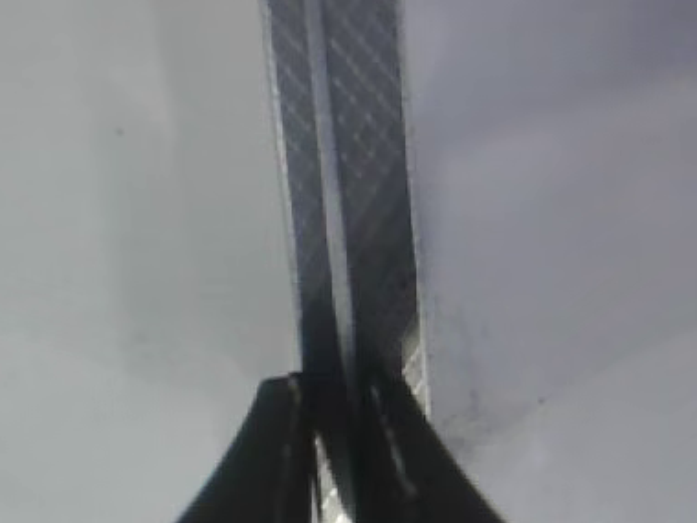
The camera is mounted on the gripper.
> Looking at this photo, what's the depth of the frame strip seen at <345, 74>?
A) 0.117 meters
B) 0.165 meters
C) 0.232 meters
A
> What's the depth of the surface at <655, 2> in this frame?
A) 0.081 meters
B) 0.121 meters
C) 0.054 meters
B
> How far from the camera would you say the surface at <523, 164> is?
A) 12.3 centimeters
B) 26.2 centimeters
A
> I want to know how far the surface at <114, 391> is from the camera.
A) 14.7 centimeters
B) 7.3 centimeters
A
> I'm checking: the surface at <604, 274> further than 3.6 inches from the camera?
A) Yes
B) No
A
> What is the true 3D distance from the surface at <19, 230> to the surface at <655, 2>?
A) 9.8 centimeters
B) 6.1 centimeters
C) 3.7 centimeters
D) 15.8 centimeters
A
